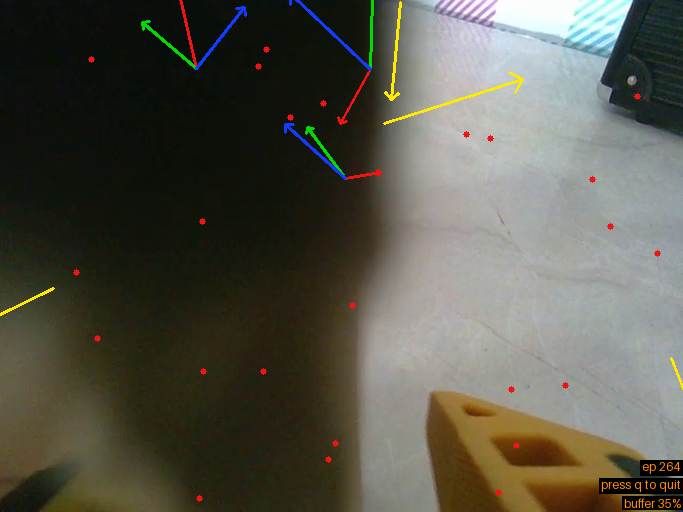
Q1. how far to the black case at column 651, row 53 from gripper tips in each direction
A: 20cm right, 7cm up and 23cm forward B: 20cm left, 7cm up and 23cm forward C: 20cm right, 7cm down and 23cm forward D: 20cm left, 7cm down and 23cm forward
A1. A

